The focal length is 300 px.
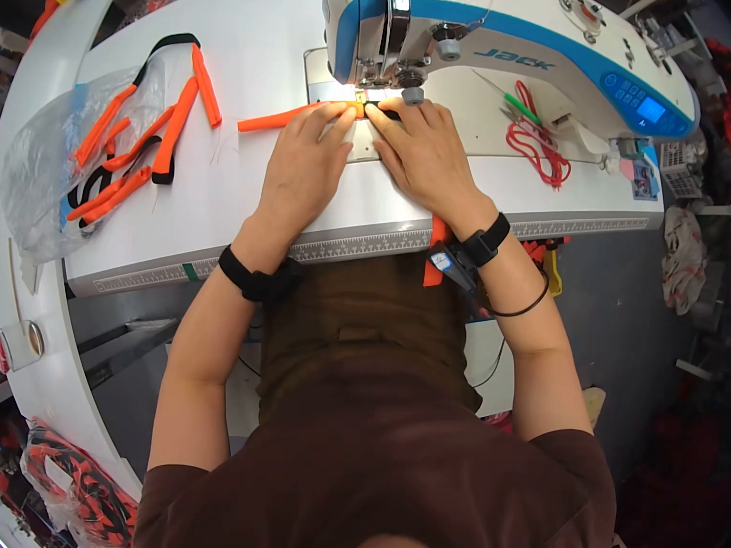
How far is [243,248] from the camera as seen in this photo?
0.962ft

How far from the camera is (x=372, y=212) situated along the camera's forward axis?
13.82 inches

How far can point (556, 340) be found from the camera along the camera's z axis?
298mm

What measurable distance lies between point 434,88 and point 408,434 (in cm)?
40.8

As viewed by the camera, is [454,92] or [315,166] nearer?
[315,166]

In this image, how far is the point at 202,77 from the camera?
0.296m

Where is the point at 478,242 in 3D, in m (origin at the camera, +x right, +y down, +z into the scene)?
(0.126, -0.035, 0.311)

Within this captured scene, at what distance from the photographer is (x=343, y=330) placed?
0.510 metres

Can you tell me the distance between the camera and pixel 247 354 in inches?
25.16

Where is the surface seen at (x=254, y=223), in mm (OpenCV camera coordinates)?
(-118, -54, 295)

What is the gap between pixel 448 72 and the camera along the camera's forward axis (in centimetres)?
32.5

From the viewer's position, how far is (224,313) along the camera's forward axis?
0.926 feet

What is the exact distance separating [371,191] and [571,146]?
33.4 cm

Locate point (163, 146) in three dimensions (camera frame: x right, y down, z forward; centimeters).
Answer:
(-25.8, -16.6, 28.8)

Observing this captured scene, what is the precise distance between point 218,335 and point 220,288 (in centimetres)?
5.0

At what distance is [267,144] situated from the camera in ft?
1.084

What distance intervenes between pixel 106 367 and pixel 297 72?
824 millimetres

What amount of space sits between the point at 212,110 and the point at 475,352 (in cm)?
72.5

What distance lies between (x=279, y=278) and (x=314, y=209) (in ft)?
0.287
